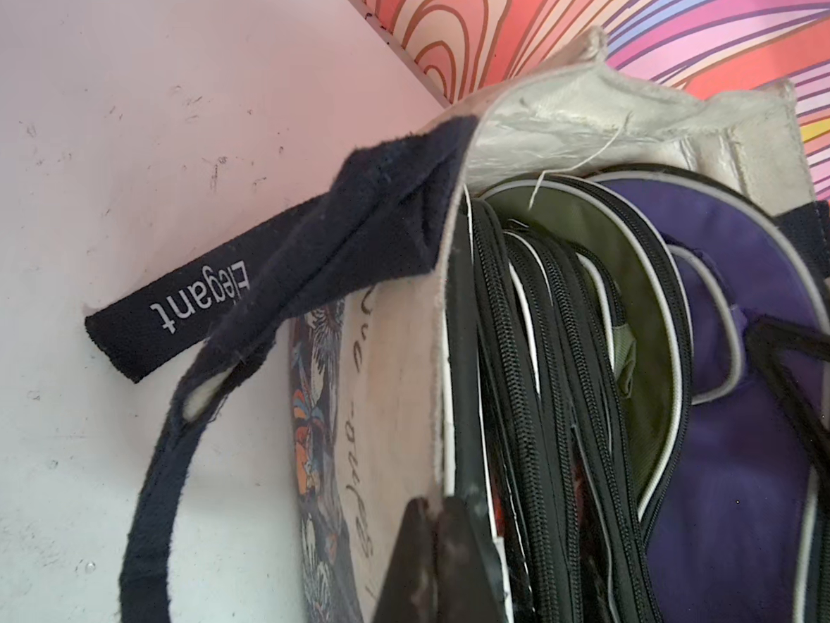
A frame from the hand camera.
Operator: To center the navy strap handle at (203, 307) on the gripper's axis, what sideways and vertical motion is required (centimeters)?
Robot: left 11, down 4
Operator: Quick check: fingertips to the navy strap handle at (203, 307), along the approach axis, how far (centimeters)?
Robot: 14
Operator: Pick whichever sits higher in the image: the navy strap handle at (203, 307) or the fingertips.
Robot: the navy strap handle at (203, 307)
